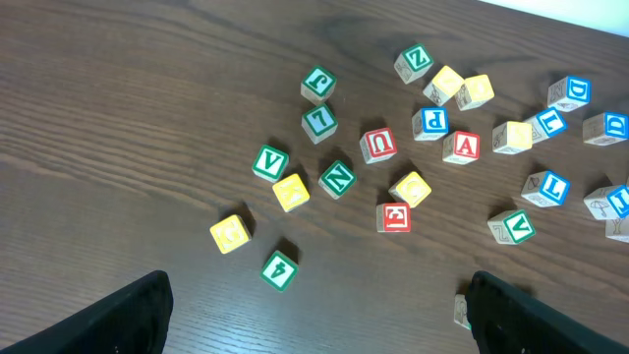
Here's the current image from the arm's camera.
Input: How far away does the pale yellow-faced cube @ (289, 188) sit from the point where this was shot?
a. 597 mm
b. 335 mm
c. 106 mm
d. 188 mm
Output: b
Input: How far away does the yellow cube @ (409, 191) sit from the point where this was shot?
a. 684 mm
b. 345 mm
c. 1359 mm
Output: b
Input: Left/right offset of the yellow cube @ (409, 191) with respect to the end effector?
a. right: 100 mm
b. left: 100 mm
Output: a
Input: From the wrist camera, does the pale yellow-faced cube @ (289, 188) show up left or right of the gripper?
a. left
b. right
Output: a
